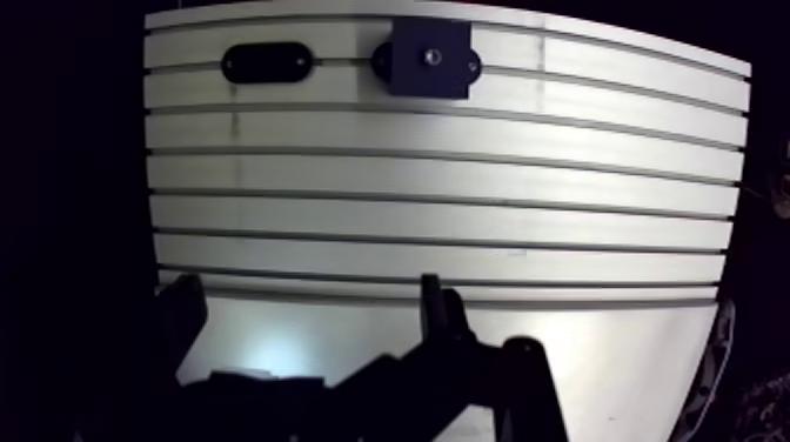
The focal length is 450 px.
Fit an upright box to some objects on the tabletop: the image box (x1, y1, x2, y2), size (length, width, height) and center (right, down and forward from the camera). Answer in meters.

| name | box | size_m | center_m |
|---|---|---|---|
| black oval plate | [221, 42, 314, 83] | [0.103, 0.044, 0.020] | [-0.139, -0.175, 0.462] |

